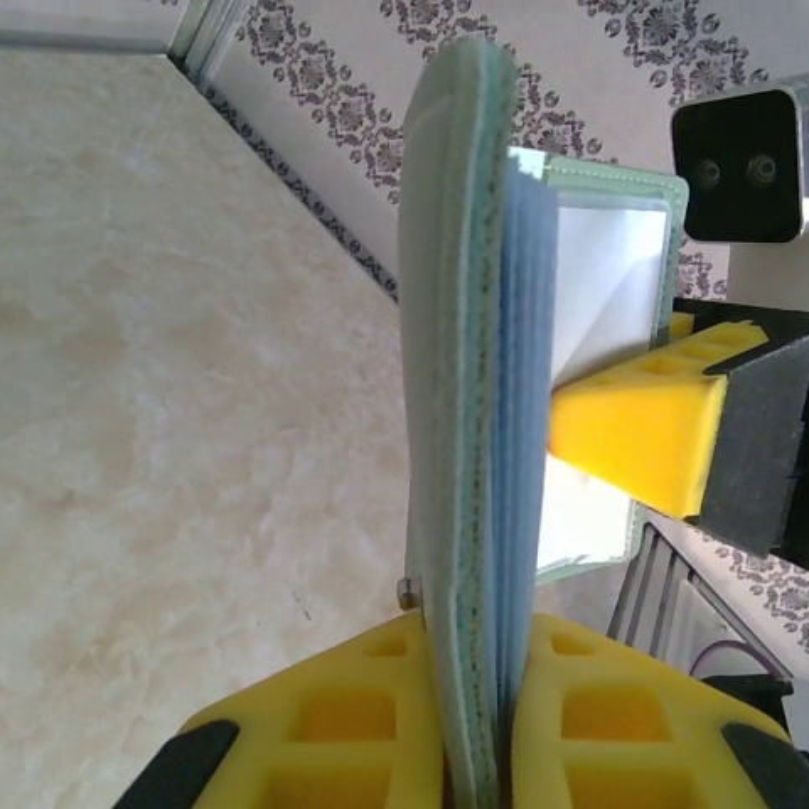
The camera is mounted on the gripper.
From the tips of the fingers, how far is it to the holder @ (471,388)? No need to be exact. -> I estimate 2 in.
